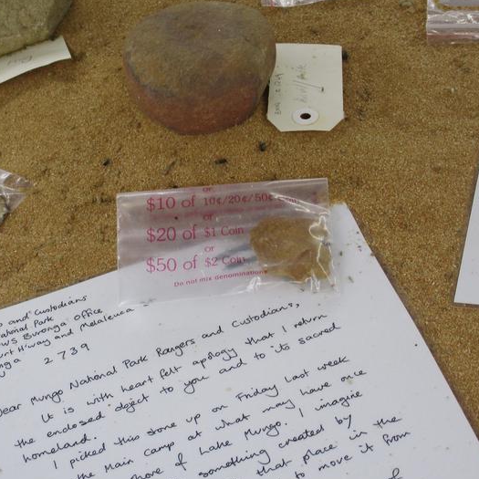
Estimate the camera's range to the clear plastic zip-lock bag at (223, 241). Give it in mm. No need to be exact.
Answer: 565
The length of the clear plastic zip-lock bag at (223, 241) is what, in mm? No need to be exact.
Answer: 115
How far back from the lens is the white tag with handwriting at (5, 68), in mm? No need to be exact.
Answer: 665
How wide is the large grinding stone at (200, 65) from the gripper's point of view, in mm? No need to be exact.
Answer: 86
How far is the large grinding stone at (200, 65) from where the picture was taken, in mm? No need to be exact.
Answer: 585
